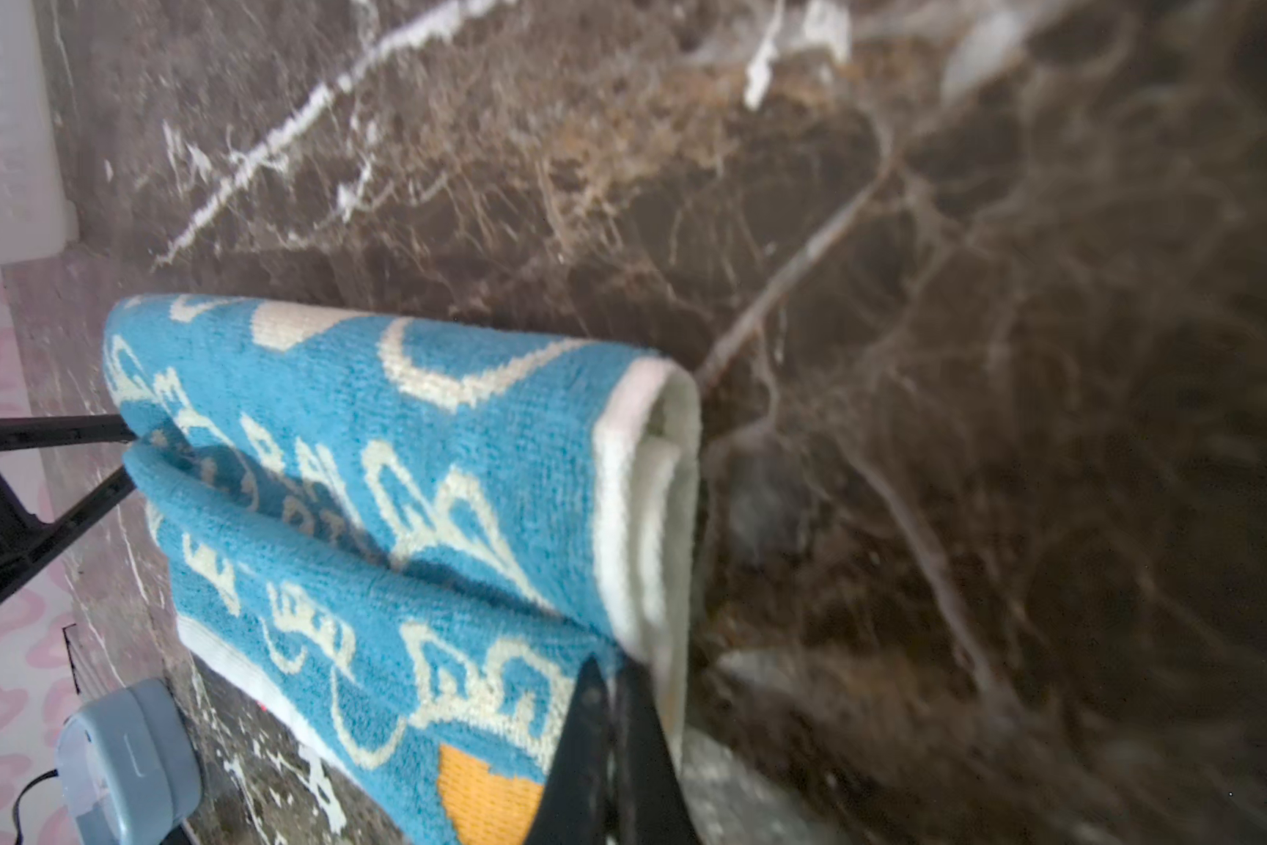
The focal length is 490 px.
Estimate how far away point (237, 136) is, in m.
0.161
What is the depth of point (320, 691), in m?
0.141
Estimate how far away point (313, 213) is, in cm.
14.3
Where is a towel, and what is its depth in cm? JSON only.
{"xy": [419, 491], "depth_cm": 9.6}
